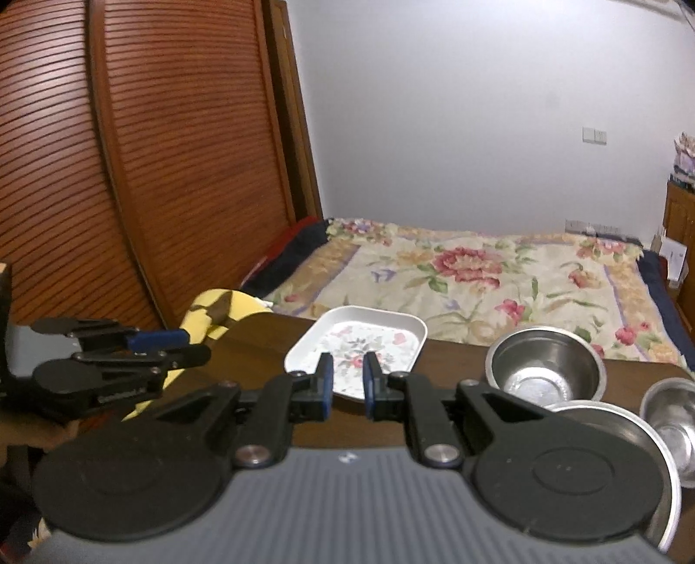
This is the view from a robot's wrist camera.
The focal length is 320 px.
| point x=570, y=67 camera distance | 120.9 cm. |
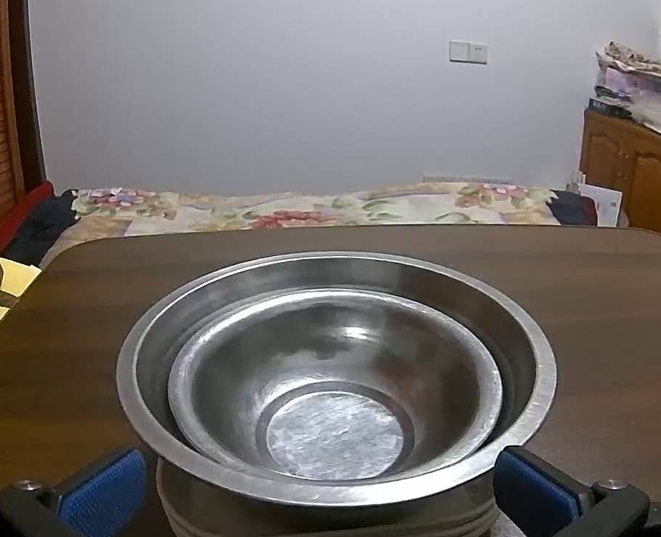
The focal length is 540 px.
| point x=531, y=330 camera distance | 21.6 cm. |
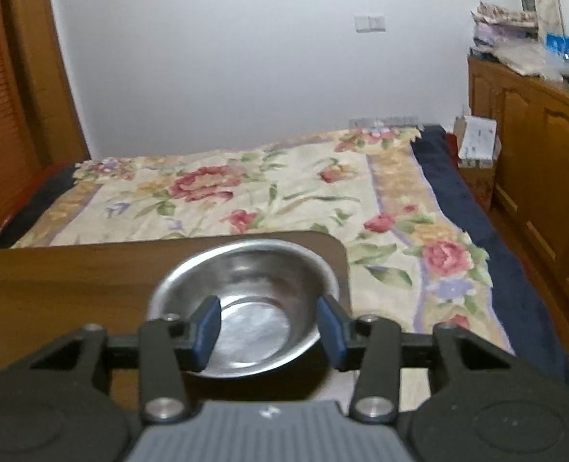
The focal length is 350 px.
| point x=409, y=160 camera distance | 110.4 cm. |
